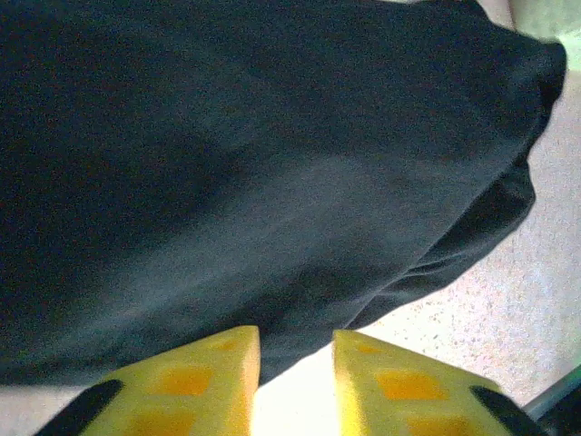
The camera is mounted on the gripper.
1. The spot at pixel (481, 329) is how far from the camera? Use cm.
32.2 cm.
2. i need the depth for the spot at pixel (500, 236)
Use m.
0.270 m.
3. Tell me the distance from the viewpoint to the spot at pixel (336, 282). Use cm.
20.7 cm.
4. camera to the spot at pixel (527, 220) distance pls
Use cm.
37.7 cm.
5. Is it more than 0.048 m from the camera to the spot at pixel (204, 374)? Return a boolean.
True
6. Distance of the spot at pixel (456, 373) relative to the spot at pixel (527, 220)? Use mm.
384 mm.
